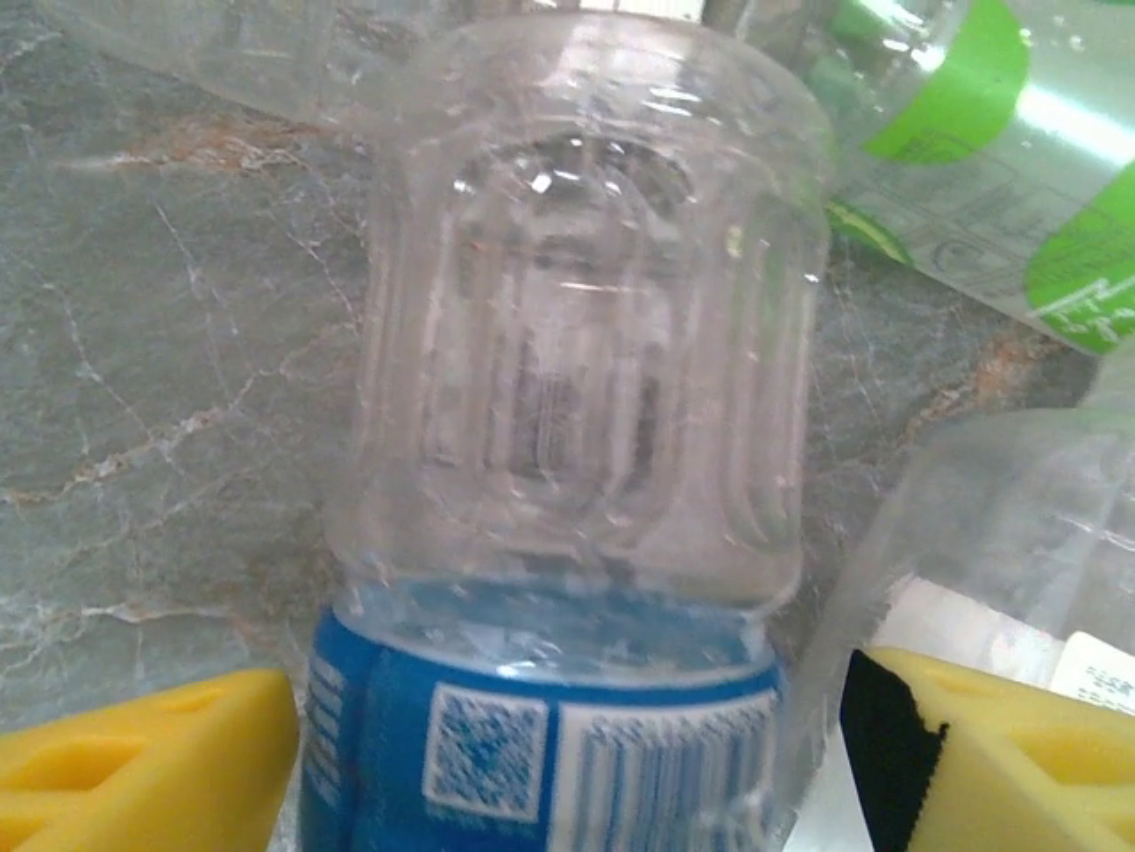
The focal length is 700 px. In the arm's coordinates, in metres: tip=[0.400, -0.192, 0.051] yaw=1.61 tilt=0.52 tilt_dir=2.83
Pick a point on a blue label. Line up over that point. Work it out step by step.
Blue label: pixel (431, 755)
Spot straight below the gripper: (567, 686)
Error right in the picture ≈ -0.018 m
Error up in the picture ≈ 0.001 m
Picture right, in the arm's axes = (cos(yaw), sin(yaw)) = (cos(1.61), sin(1.61)) = (-0.039, 0.999)
Picture up, in the arm's axes = (-sin(yaw), cos(yaw)) = (-0.999, -0.039)
Move = error right * picture right + error up * picture up = -0.018 * (-0.039, 0.999) + 0.001 * (-0.999, -0.039) = (0.000, -0.018) m
Goal = tip + move = (0.400, -0.192) + (0.000, -0.018) = (0.400, -0.210) m
Distance to move = sqrt(0.000^2 + (-0.018)^2) = 0.018 m
Already lined up (within 0.02 m)? 0.018 < 0.02, so yes
